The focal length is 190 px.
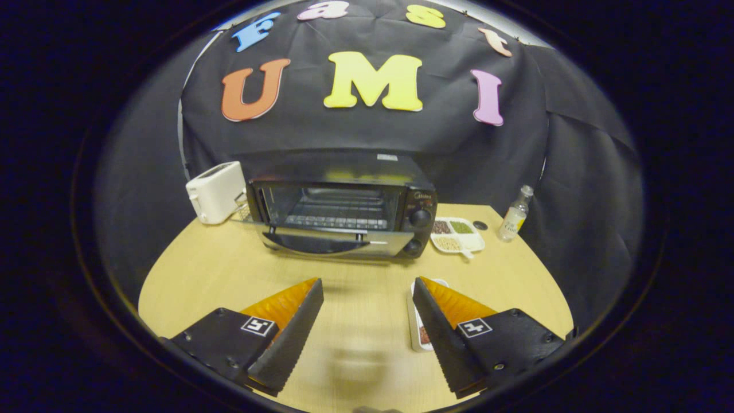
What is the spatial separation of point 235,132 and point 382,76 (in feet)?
2.059

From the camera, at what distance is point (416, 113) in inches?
22.83

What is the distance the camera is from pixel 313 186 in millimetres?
295

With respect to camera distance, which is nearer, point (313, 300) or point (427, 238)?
point (313, 300)

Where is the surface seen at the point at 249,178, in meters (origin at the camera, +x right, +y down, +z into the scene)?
(-0.509, -0.149, 0.633)

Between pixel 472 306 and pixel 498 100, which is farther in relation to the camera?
pixel 498 100

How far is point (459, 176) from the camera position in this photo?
70.4 cm

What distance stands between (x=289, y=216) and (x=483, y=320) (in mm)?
454

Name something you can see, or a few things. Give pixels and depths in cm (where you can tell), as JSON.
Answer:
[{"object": "compartment dish", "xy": [457, 234], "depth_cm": 47.2}, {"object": "toaster oven", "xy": [344, 200], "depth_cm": 54.4}, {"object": "white toaster", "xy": [216, 190], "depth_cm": 41.2}, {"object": "wooden counter", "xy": [200, 275]}, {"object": "white food tray", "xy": [417, 332], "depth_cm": 21.4}]

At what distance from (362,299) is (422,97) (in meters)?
0.745

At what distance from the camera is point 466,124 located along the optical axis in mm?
586

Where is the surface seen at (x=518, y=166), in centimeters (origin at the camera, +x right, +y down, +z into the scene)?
(70.3, -23.9, 65.4)

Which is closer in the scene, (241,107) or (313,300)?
(313,300)

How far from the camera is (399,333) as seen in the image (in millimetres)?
237

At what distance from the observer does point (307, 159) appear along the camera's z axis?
44.0 centimetres

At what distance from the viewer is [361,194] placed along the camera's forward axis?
0.552 meters

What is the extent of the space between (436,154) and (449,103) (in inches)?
9.98

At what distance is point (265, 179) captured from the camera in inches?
11.49
